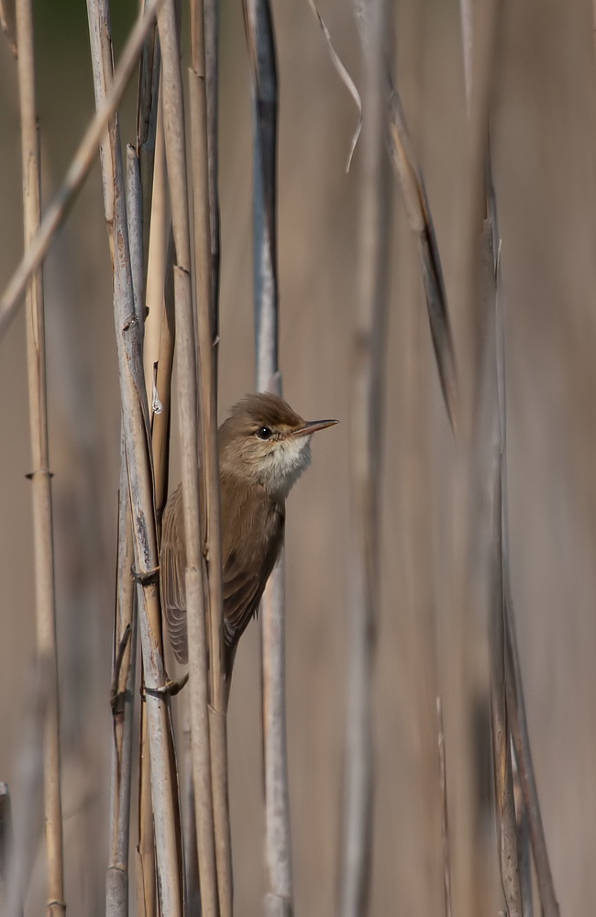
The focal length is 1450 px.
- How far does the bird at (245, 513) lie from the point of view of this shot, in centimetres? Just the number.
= 38.4
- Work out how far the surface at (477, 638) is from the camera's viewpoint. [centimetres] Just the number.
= 22.5
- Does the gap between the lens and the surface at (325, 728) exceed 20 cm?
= yes
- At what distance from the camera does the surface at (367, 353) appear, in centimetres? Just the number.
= 22.5
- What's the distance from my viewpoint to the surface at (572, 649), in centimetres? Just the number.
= 37.6
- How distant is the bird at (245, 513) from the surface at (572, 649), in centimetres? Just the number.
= 9.3
